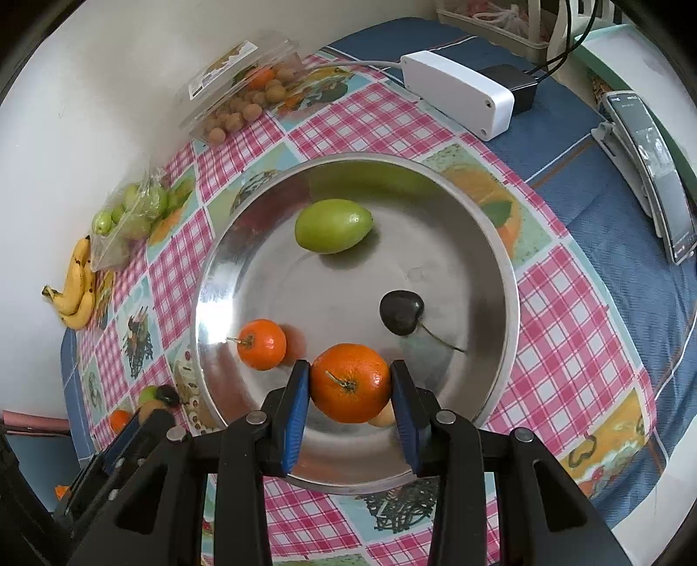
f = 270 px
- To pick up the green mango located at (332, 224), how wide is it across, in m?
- The green mango located at (332, 224): about 0.038 m.
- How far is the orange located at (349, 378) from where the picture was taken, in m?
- That's 0.107 m.
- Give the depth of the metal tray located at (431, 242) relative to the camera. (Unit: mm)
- Approximately 177 mm.
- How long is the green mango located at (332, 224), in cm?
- It's about 5.4 cm long.
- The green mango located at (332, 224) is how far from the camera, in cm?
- It's about 17.2 cm away.
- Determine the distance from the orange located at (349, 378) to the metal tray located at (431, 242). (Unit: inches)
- Around 4.5 in, point to point.
